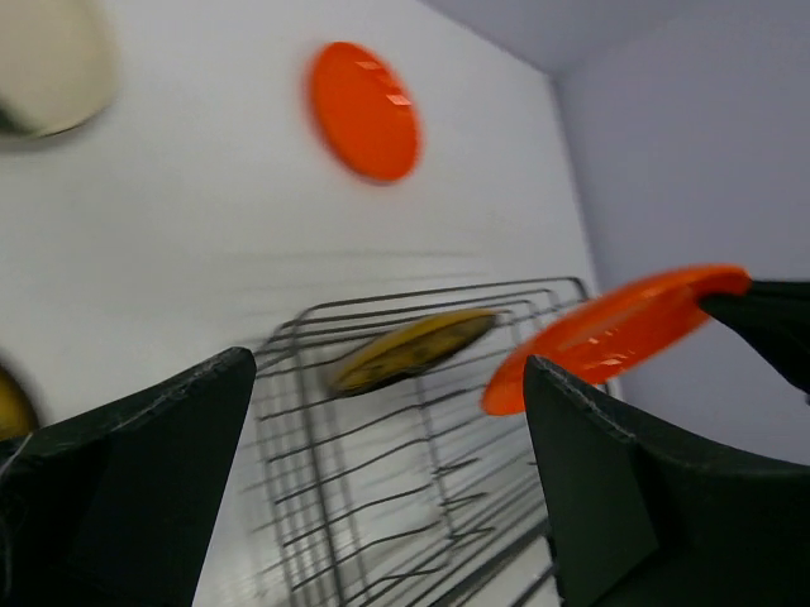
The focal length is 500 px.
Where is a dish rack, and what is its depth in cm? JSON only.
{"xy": [403, 492], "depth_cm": 45.9}
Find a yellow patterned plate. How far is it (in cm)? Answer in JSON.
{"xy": [400, 354], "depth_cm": 41.0}
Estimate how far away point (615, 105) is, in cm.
87.9
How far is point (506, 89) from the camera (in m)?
0.791
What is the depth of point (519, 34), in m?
0.793
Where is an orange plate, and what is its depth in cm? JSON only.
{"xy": [363, 110], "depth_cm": 52.3}
